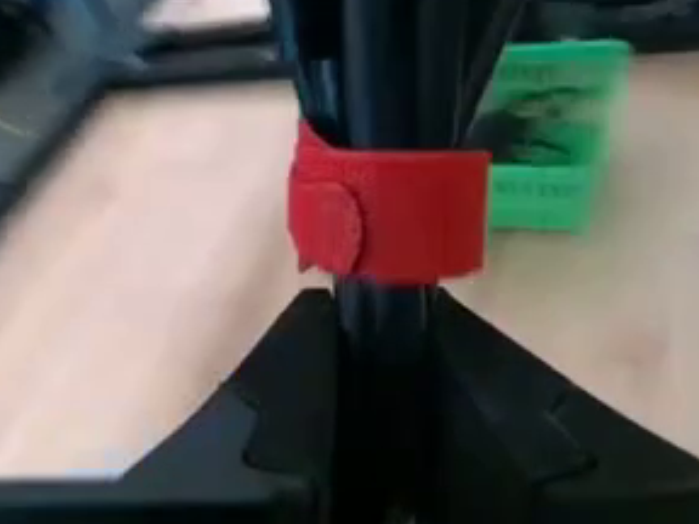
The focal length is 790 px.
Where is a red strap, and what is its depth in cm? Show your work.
Location: (387, 207)
Opposite edges: (289, 195), (483, 225)
Size in the image = √((483 − 289)² + (225 − 195)²) = 196 px
Real size ≈ 2.1 cm
Distance from the camera = focal length × real size ÷ size in the image = 790 × 2.1 ÷ 196 = 8.5 cm
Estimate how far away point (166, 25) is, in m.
0.77
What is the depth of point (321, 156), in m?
0.08
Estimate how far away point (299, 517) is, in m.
0.05
